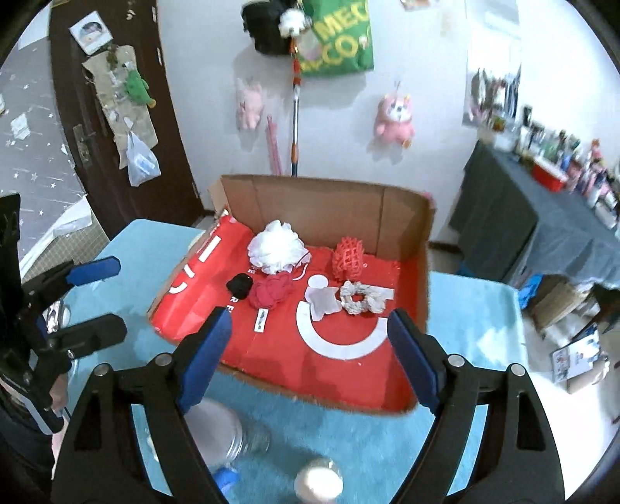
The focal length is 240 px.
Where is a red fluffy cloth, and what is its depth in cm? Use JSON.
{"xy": [347, 259], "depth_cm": 34.0}
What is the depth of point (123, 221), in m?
1.113
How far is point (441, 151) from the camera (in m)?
0.988
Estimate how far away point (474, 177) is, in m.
0.894
